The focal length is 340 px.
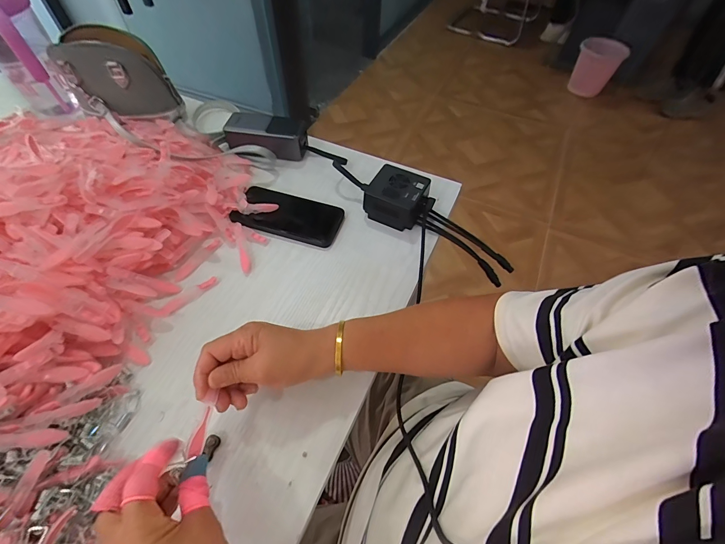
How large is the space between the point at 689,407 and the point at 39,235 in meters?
0.576

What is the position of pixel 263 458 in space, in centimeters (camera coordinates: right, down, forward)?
(-9.6, 18.1, 32.9)

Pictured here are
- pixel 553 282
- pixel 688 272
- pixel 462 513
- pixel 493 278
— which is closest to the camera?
pixel 688 272

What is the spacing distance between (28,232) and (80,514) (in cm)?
29.2

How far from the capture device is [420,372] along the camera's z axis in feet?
1.200

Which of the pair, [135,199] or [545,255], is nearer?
[135,199]

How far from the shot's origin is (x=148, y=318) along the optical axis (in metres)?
0.405

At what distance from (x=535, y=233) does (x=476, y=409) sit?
5.101ft

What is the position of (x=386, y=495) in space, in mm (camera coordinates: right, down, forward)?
(23, 220, 334)

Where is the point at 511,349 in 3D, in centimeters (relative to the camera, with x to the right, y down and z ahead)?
(14.7, 7.6, 33.7)

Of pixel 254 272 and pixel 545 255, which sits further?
pixel 545 255

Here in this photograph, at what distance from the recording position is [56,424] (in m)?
0.317

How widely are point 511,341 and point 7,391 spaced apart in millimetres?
464

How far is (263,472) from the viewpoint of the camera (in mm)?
322

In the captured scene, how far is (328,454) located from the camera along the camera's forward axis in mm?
336

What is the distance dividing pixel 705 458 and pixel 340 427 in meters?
0.273

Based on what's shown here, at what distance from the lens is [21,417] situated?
0.312 m

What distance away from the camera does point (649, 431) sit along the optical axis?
0.188 meters

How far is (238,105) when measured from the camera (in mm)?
2014

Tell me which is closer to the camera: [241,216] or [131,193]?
[131,193]

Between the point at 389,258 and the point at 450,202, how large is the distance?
0.599ft

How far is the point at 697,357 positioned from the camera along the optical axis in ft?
0.614

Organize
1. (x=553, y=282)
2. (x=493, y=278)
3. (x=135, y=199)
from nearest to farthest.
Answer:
(x=135, y=199) < (x=493, y=278) < (x=553, y=282)
